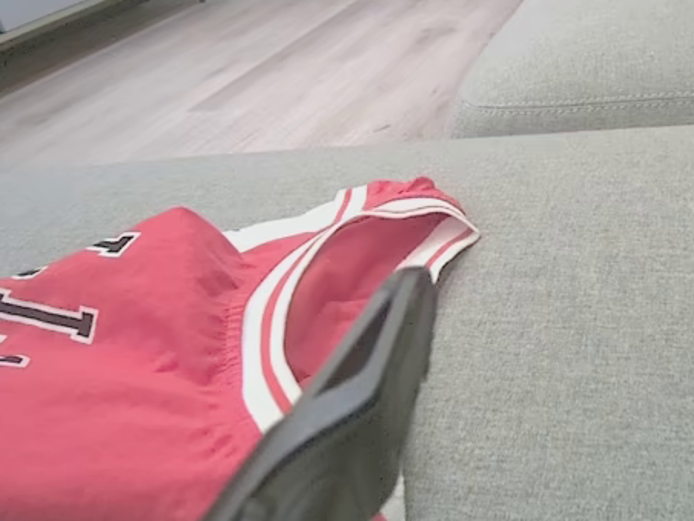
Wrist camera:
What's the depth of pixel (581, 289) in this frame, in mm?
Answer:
approximately 280 mm
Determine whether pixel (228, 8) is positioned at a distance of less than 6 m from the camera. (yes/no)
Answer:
yes
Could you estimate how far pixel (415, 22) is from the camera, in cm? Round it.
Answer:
approximately 225 cm
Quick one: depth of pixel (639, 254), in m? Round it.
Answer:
approximately 0.29 m
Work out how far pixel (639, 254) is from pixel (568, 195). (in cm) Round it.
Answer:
approximately 7 cm
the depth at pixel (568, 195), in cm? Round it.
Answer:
approximately 35 cm
